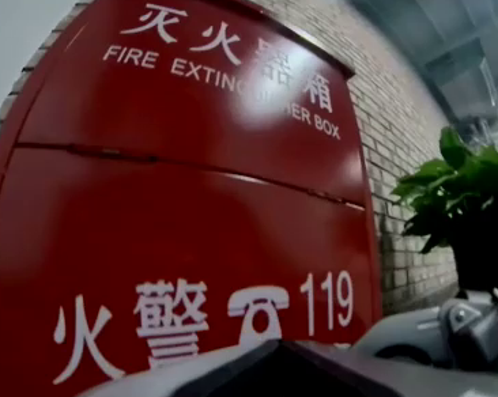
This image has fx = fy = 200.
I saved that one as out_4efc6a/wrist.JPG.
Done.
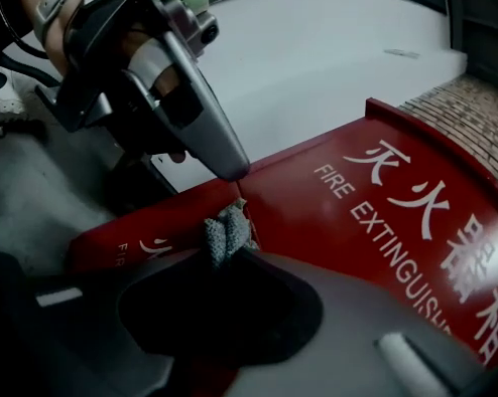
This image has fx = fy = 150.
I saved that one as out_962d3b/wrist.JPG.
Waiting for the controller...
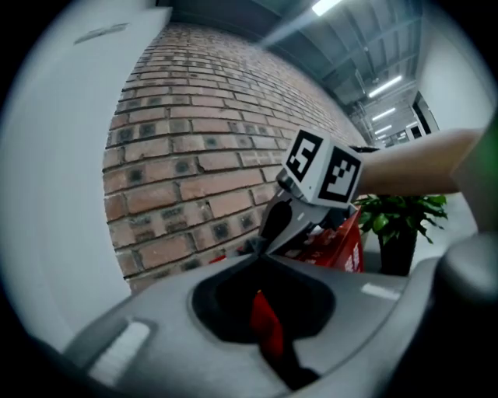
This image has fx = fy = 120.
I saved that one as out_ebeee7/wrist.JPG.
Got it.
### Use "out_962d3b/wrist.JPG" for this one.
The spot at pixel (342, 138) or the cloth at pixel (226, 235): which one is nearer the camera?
The cloth at pixel (226, 235).

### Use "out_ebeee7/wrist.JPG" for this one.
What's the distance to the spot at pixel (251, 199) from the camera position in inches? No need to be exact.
13 inches.

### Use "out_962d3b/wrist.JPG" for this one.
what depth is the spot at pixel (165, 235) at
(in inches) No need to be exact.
6 inches.

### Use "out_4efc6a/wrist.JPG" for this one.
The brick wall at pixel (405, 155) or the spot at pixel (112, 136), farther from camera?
The brick wall at pixel (405, 155).

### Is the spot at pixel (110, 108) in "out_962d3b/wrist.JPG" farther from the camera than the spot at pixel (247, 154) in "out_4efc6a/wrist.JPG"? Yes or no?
No.

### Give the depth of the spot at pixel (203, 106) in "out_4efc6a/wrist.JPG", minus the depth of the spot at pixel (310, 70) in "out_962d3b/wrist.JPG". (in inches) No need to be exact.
-8 inches.

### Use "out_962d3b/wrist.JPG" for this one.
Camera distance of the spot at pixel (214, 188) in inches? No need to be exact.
7 inches.

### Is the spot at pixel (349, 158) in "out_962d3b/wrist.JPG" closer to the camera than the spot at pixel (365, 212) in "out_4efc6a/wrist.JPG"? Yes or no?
Yes.

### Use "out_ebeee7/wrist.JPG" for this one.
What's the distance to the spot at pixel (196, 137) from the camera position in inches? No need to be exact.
11 inches.

